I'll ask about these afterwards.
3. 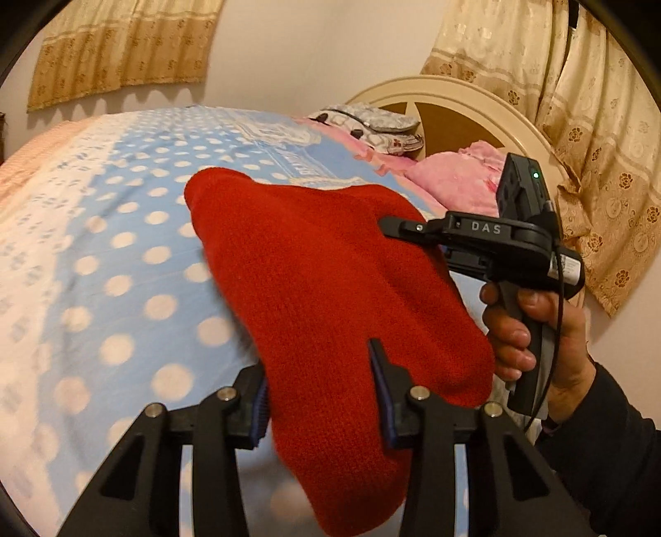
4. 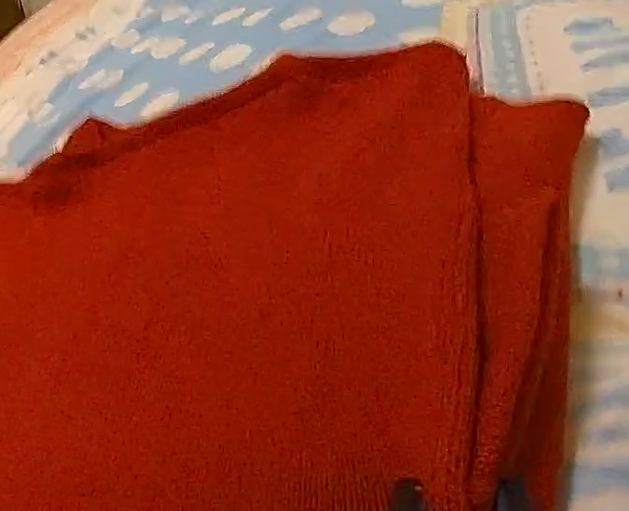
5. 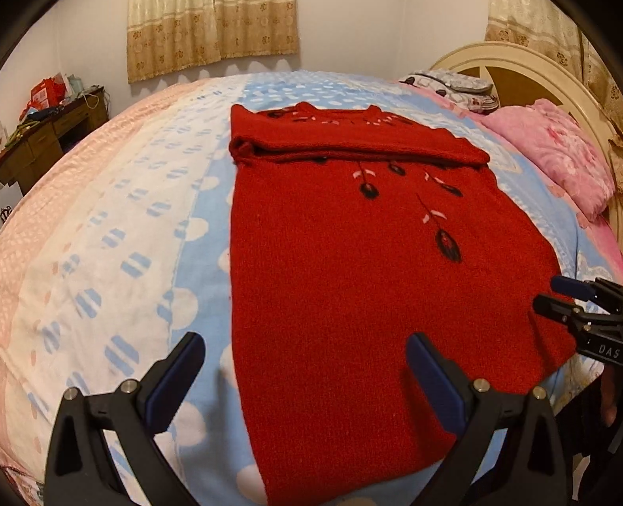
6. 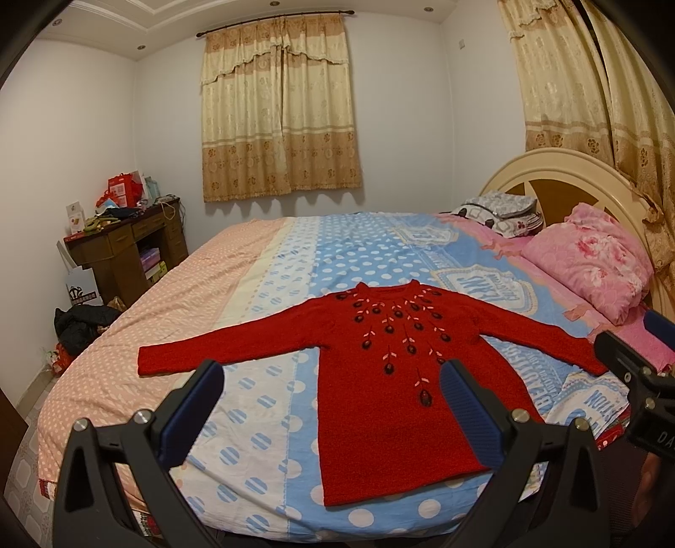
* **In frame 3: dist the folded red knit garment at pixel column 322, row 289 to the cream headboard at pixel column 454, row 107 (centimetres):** 132.1
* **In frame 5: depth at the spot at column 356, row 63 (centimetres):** 166.4
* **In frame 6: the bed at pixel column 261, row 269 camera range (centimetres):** 83.8
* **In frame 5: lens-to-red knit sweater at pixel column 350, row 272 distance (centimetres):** 15.1
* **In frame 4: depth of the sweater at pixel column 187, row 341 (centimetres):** 18.7
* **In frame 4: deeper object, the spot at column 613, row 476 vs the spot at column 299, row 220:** spot at column 299, row 220
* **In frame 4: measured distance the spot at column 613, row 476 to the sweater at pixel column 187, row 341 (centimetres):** 13.6
